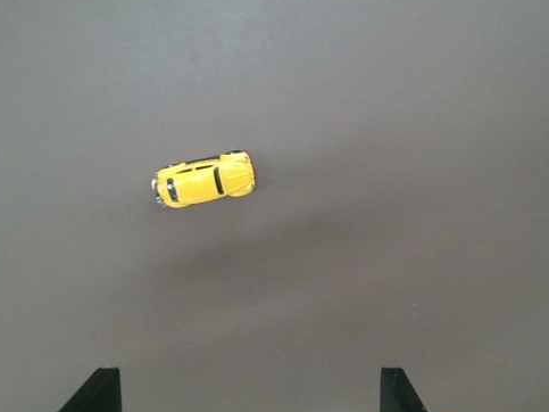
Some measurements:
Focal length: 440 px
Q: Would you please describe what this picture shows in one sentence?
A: A small yellow toy car sits on a plain gray surface, with the tips of two dark gripper fingers visible at the bottom edge.
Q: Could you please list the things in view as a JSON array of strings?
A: ["yellow toy car", "gray surface", "two dark gripper fingers"]
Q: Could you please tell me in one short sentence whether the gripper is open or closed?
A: The gripper is open.
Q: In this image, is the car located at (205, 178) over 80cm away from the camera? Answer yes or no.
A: No.
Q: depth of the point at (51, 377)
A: Roughly 54.4cm.
